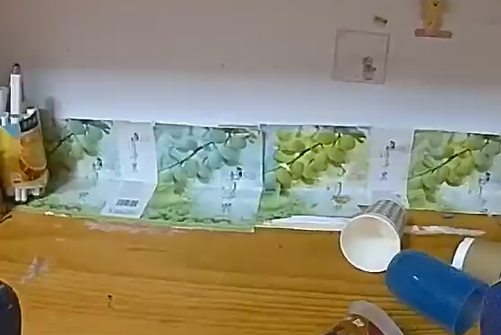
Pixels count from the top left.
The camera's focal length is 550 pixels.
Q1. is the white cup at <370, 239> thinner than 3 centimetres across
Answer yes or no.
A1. no

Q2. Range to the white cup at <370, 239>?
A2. 61.8 centimetres

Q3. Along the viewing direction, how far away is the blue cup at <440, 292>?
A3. 49.4 centimetres

